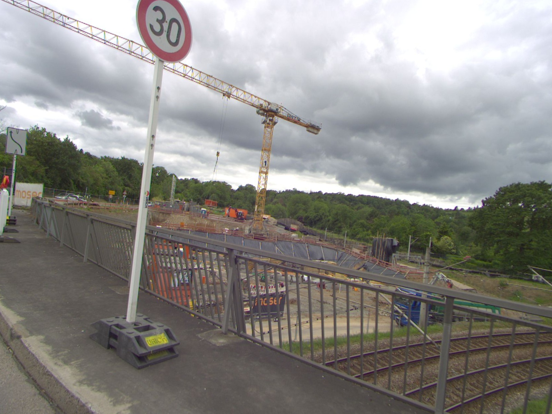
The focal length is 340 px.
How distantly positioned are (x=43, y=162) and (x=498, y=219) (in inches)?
3538

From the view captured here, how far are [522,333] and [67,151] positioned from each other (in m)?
69.0

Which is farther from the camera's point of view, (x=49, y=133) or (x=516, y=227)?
(x=516, y=227)

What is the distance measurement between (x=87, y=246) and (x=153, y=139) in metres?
5.47

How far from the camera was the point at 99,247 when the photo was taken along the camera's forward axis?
6.80m

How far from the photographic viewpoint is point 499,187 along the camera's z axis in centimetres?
7931

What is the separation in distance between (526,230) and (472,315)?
50.4 meters

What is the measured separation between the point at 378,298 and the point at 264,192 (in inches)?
1574

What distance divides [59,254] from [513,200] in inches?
3750

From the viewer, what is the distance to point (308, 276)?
47.0 meters

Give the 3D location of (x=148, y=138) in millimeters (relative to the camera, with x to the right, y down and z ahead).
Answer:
(-1177, -608, 3089)

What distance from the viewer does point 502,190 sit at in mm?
78066

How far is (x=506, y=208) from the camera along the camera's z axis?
7584 centimetres

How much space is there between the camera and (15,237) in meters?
7.95

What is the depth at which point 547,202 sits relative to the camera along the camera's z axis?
6668cm

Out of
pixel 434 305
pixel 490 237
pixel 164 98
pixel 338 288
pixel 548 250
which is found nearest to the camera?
pixel 164 98

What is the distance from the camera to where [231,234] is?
70.0 metres

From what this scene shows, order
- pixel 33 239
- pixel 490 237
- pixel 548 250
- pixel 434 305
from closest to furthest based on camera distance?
pixel 33 239 → pixel 434 305 → pixel 548 250 → pixel 490 237

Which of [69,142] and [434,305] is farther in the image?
[69,142]

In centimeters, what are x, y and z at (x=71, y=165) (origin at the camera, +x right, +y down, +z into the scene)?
(-3743, -728, 6081)

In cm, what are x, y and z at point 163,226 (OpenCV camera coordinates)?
(-151, 25, 449)

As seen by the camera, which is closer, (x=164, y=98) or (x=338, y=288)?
(x=164, y=98)

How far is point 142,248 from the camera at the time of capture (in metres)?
5.16
